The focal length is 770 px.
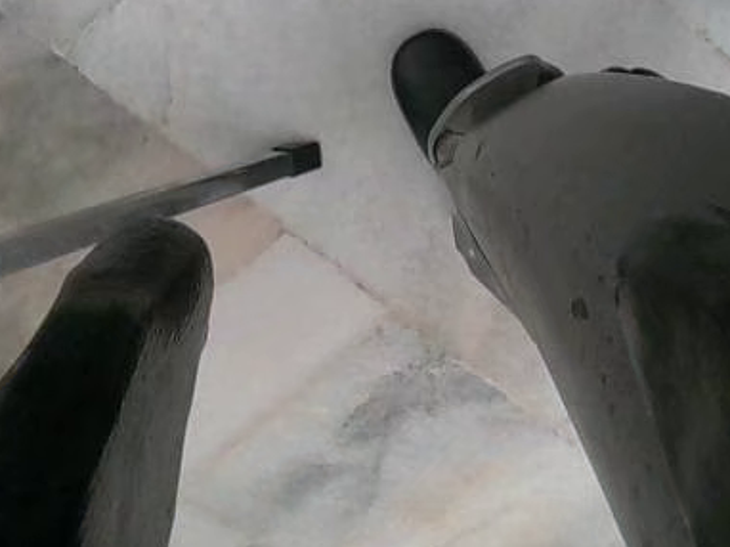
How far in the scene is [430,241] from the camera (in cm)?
60.6

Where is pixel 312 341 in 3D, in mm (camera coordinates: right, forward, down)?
(-44, 645, 56)

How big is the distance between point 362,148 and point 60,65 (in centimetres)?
23.7

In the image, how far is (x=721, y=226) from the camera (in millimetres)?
94

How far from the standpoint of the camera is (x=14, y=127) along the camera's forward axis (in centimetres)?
58.0

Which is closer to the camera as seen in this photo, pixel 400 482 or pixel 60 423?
pixel 60 423

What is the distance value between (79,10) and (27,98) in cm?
8.1

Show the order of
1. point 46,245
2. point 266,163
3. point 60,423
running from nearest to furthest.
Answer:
point 60,423
point 46,245
point 266,163

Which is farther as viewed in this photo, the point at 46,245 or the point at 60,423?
the point at 46,245

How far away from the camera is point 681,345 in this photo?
0.085m

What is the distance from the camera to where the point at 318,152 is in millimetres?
577

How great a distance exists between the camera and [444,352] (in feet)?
2.112

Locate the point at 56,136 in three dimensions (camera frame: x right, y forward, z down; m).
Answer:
(-0.241, 0.582, -0.107)

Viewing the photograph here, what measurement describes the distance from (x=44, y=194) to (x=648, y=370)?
0.588 meters

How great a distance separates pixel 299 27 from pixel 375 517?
438mm

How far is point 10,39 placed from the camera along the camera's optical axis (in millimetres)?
554

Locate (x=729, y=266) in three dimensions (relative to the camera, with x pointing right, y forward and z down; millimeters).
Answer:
(40, 84, -1)

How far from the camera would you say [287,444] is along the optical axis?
0.685m

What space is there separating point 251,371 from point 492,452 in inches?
8.73

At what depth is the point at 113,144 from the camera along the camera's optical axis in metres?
0.584

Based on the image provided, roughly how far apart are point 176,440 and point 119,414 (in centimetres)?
2.8

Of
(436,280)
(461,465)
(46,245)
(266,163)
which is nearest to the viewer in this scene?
(46,245)

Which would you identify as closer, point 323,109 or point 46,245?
point 46,245
